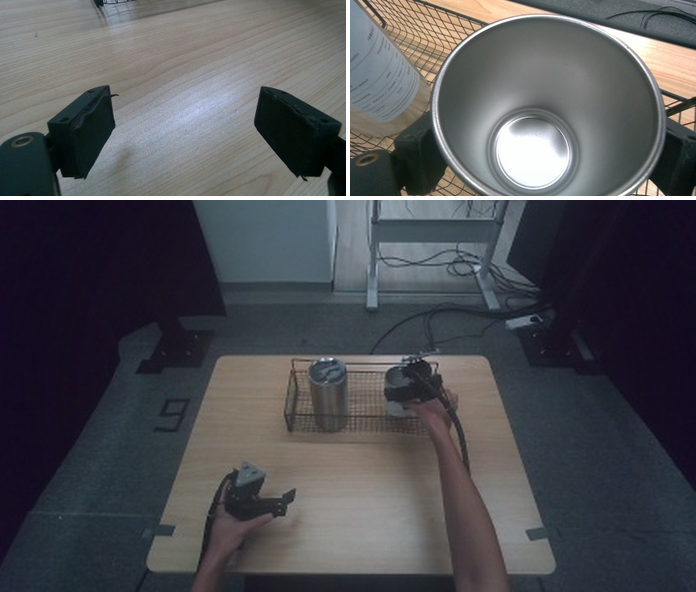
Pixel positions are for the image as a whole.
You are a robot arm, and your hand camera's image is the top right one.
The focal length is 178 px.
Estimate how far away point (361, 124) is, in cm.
15.9
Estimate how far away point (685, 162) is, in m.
0.061
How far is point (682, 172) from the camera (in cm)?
6.2
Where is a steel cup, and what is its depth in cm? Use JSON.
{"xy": [546, 110], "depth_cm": 12.0}
